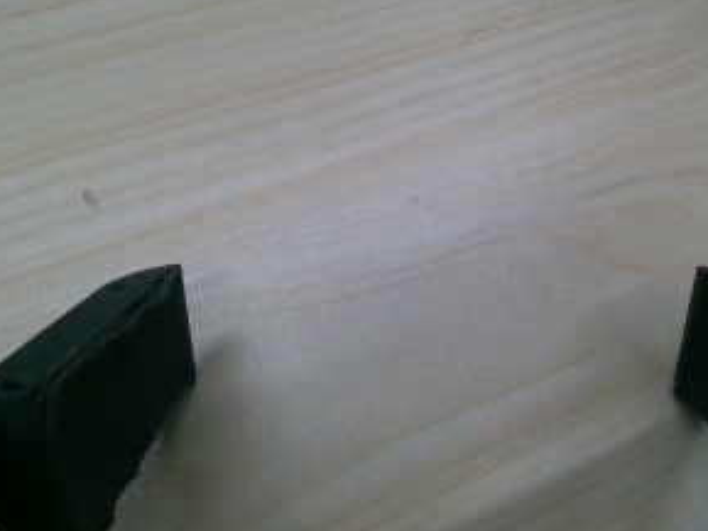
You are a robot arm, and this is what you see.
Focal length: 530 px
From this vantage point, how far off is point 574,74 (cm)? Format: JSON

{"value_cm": 12.9}

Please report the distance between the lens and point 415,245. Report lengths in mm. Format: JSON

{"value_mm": 109}

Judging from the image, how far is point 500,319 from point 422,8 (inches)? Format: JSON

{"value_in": 3.6}

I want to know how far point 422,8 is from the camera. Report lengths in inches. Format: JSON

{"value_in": 5.6}

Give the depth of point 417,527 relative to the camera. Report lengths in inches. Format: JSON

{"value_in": 3.4}

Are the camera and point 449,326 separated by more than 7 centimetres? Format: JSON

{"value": true}

